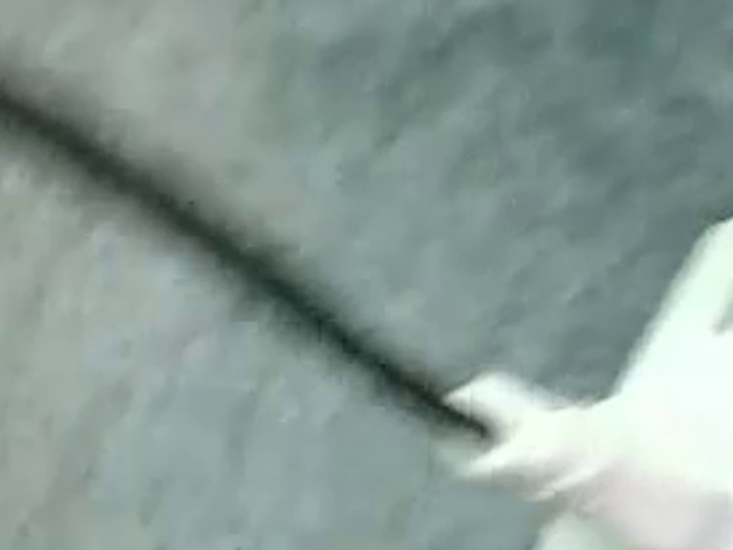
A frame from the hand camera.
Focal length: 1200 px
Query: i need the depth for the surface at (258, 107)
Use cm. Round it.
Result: 23cm
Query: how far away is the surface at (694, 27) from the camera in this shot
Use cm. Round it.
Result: 17cm
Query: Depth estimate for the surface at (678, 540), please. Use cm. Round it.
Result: 13cm
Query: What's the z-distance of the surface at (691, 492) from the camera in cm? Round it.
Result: 13cm
